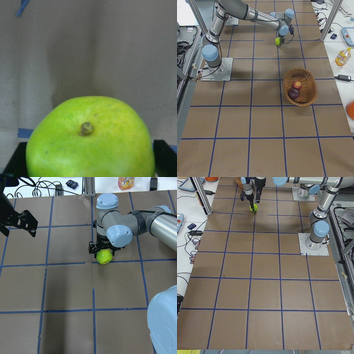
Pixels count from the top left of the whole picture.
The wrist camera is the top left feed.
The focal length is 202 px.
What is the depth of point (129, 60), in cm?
15.2
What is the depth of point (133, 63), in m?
0.15
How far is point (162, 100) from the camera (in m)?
0.16
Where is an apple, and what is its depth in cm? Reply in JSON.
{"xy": [90, 141], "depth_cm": 12.0}
